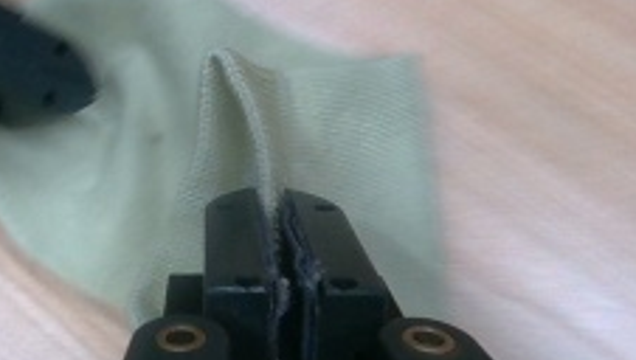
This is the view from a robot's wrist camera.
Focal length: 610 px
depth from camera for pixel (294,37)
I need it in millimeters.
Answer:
159
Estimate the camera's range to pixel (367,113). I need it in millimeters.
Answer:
143
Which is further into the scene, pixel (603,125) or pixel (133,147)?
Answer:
pixel (603,125)
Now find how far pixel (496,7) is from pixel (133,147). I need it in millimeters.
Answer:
100
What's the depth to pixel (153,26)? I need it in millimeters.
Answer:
147
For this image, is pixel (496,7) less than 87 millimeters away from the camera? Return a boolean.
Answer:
False
